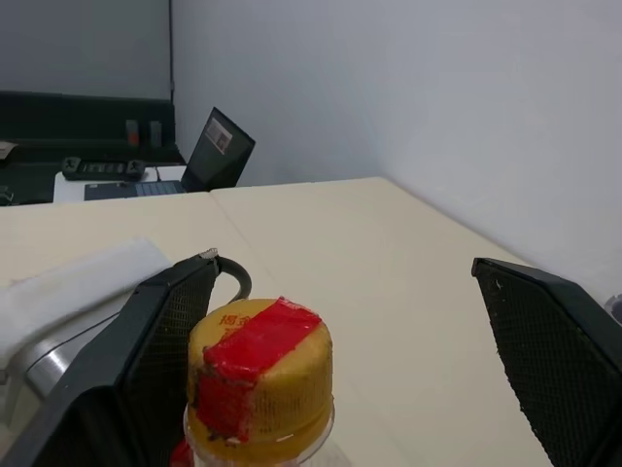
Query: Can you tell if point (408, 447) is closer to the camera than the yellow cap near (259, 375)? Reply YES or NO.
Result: NO
